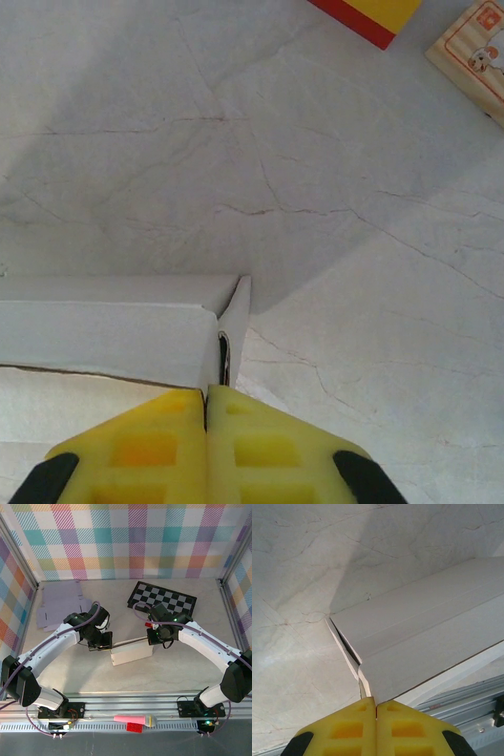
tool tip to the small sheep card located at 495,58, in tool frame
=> right 13.2 centimeters, up 7.0 centimeters and forward 13.6 centimeters
